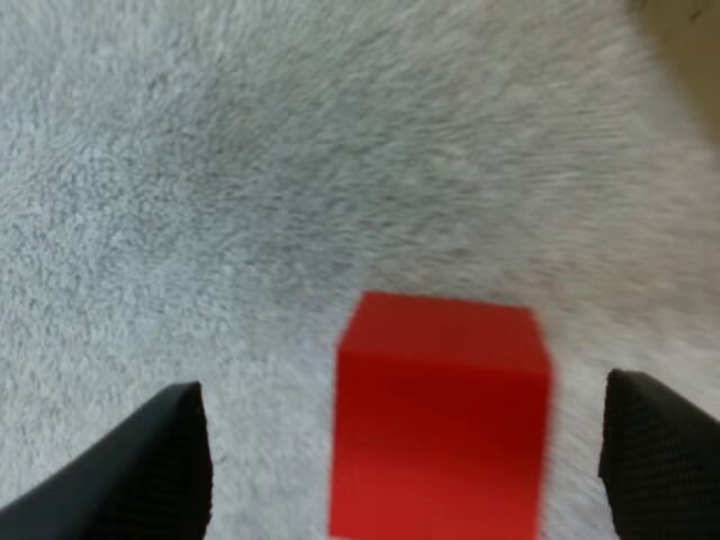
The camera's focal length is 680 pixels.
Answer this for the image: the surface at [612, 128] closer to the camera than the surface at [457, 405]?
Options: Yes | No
No
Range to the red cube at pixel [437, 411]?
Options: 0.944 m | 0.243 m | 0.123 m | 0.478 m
0.123 m
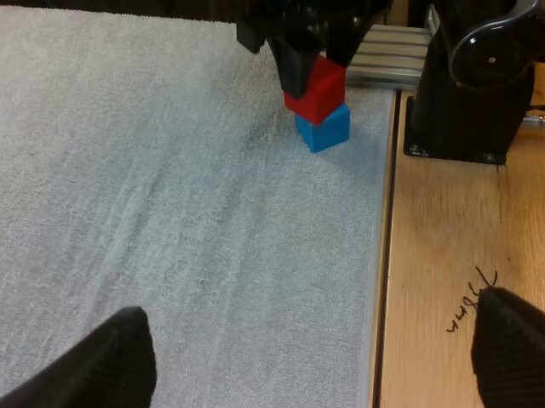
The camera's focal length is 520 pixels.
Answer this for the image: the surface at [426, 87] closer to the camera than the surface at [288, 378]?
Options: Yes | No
No
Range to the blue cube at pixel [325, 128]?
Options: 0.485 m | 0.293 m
0.485 m
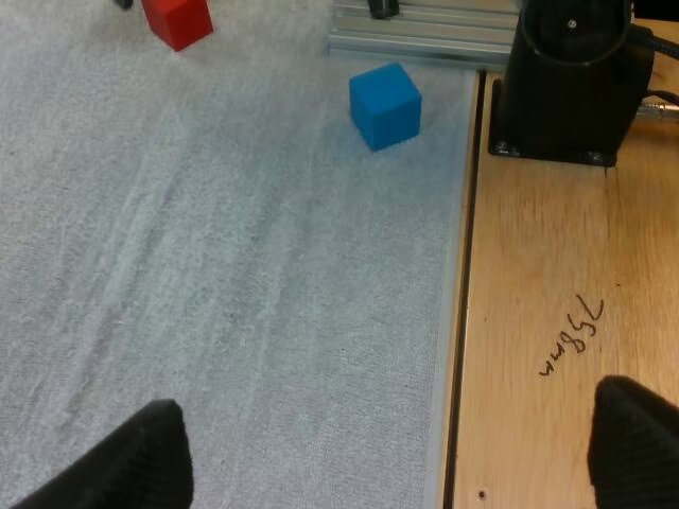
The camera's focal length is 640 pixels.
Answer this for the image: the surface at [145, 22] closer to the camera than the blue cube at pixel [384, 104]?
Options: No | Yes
No
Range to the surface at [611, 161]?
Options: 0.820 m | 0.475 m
0.475 m
